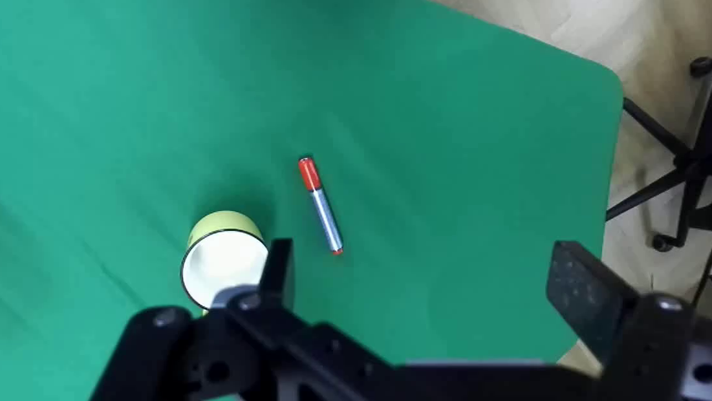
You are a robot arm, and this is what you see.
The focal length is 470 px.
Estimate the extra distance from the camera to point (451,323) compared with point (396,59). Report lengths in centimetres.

13.8

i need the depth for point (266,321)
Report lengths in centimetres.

10.7

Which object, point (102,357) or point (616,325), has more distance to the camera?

point (102,357)

